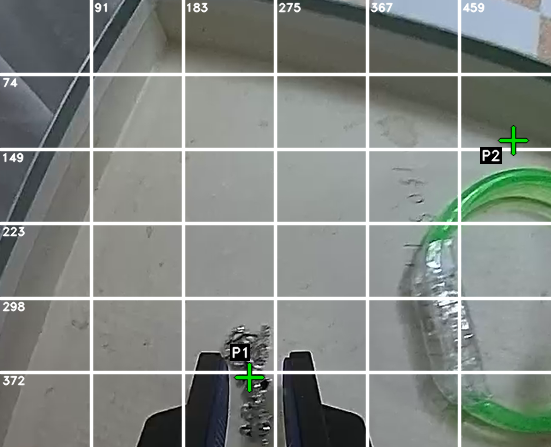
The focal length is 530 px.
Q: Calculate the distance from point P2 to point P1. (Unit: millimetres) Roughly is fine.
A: 113 mm
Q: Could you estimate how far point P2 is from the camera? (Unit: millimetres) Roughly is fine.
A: 161 mm
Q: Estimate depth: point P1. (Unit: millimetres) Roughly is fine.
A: 143 mm
